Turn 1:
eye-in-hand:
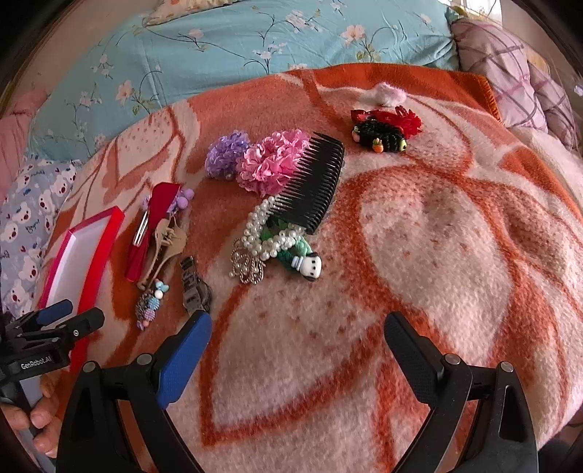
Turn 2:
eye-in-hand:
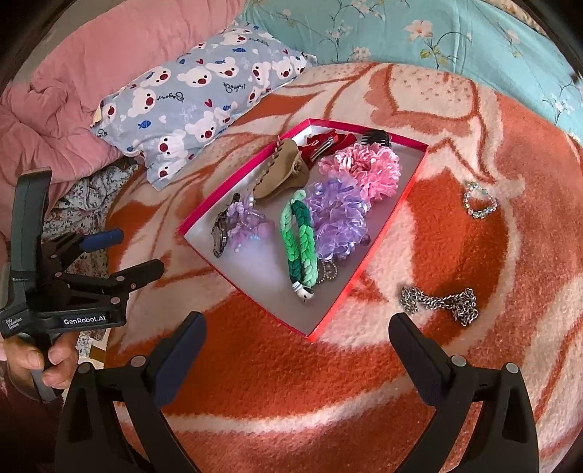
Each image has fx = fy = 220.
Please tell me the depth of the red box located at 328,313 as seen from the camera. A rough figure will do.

approximately 161mm

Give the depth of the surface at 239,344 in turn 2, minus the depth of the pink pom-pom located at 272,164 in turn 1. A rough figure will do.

-31mm

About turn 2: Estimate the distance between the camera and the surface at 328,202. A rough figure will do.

approximately 194mm

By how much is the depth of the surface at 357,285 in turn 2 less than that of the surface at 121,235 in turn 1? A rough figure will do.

92mm

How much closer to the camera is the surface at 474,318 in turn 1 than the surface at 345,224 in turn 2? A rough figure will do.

70mm

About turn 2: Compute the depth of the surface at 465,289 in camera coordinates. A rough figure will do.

approximately 175mm

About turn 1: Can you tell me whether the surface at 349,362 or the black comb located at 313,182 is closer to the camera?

the surface at 349,362

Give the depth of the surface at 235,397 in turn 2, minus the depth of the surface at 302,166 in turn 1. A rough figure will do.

-58mm

